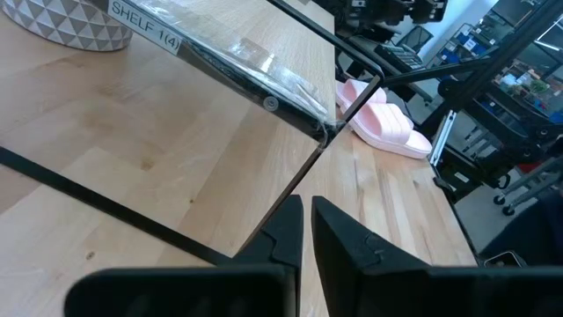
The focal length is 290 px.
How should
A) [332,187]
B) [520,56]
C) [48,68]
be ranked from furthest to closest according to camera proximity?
[520,56] → [332,187] → [48,68]

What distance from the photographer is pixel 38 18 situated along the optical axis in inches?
11.03

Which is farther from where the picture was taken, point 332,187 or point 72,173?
point 332,187

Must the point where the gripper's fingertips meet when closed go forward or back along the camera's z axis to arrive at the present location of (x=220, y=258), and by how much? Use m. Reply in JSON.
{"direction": "forward", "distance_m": 0.113}

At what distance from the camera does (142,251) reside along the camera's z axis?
0.642 ft

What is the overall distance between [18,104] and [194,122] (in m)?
0.147

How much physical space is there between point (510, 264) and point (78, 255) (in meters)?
0.510

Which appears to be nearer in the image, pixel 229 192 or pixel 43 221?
pixel 43 221

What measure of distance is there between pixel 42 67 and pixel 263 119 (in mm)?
244

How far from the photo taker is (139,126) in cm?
27.3

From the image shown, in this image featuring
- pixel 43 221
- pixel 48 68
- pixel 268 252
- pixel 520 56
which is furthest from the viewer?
pixel 520 56

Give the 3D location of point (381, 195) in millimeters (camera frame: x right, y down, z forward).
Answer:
(147, 53, 429)

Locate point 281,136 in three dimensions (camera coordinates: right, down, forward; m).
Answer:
(-0.003, -0.033, 0.399)

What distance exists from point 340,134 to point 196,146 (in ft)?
0.946

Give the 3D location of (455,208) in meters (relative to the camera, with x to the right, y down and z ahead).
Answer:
(0.335, 0.092, 0.552)

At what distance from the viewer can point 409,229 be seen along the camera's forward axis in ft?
1.322

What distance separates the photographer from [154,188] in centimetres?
23.5

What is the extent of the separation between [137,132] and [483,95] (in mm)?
842

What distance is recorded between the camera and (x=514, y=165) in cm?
75.5

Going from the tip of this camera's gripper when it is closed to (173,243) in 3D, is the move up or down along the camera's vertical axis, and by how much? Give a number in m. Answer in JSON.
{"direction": "down", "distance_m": 0.042}

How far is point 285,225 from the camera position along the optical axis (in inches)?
3.08

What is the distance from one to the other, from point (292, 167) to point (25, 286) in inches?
10.35

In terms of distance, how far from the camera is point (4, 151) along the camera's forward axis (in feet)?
0.638

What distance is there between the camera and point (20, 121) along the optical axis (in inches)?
8.46

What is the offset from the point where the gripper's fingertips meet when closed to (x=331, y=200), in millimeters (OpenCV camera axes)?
(49, 30, 245)

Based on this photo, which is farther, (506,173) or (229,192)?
(506,173)

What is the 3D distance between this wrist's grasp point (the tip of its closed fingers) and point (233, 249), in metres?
0.145
